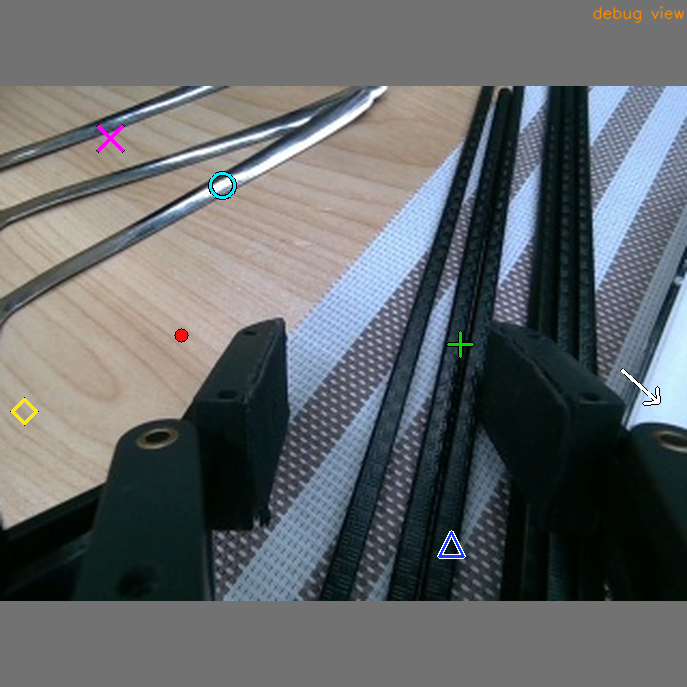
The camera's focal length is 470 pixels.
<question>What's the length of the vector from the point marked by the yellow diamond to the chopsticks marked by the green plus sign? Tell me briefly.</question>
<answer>0.106 metres</answer>
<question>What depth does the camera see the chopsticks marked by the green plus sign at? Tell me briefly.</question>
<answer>Around 0.117 metres.</answer>
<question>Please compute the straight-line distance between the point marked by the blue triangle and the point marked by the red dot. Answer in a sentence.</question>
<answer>The distance is about 0.081 metres.</answer>
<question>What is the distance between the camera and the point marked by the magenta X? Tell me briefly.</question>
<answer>About 0.159 metres.</answer>
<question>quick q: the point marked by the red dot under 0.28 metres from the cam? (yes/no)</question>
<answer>yes</answer>
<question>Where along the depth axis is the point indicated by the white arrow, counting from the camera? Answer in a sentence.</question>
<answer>The camera is 0.110 metres from the point indicated by the white arrow.</answer>
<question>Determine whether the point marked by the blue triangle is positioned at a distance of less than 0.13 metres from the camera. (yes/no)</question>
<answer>yes</answer>
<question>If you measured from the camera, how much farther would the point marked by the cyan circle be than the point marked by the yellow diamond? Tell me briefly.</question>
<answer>0.037 metres behind.</answer>
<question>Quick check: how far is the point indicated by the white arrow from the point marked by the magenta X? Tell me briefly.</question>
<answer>About 0.182 metres apart.</answer>
